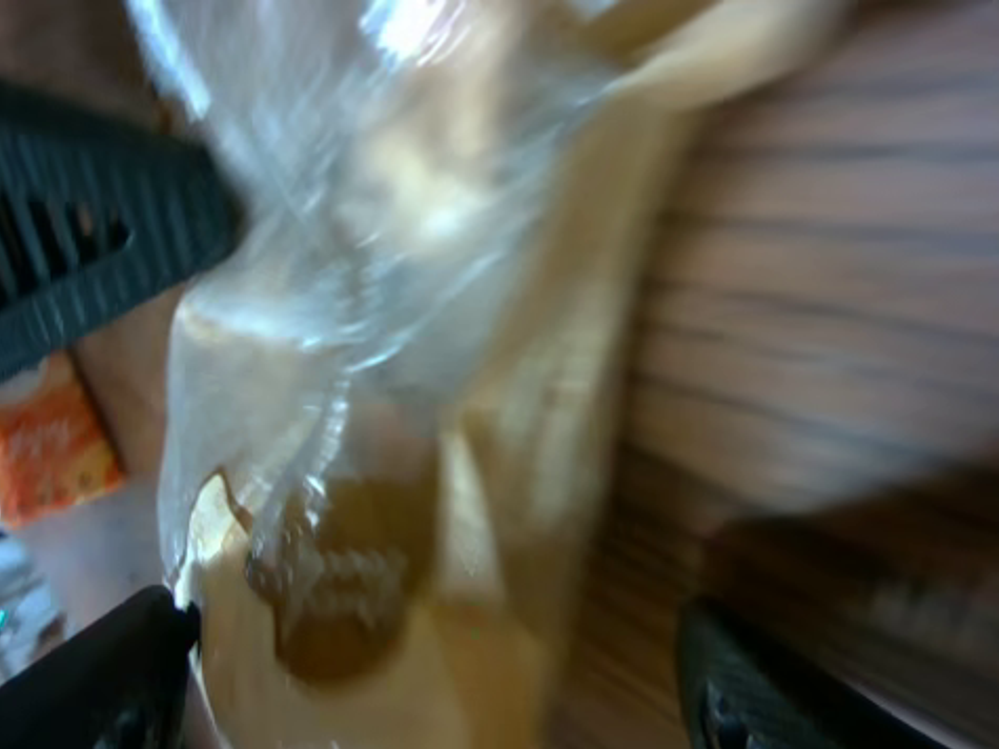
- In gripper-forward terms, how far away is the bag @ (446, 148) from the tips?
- 0.025 m
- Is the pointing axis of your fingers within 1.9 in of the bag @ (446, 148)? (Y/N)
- N
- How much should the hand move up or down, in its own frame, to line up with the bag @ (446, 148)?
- up by 0.061 m
